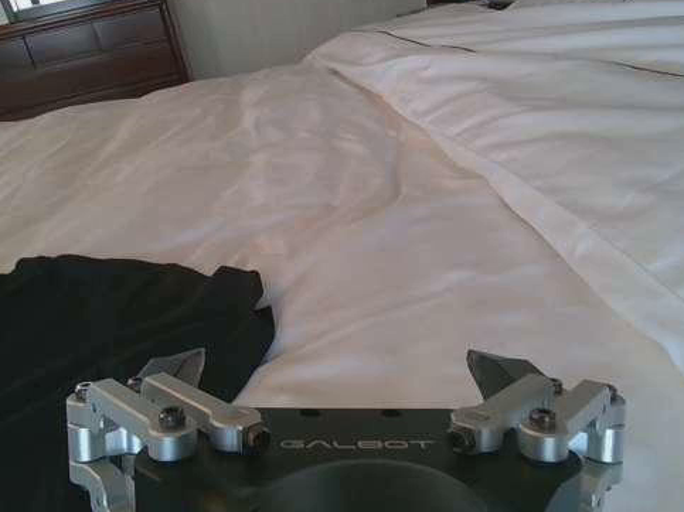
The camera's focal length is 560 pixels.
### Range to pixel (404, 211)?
21.7 inches

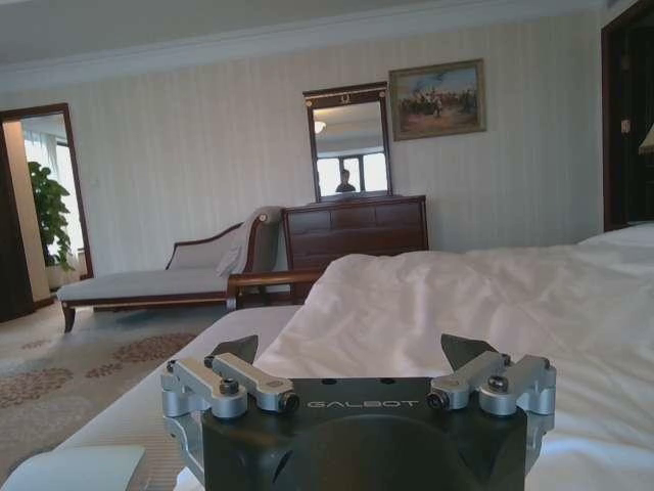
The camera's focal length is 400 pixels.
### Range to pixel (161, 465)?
26.8 inches

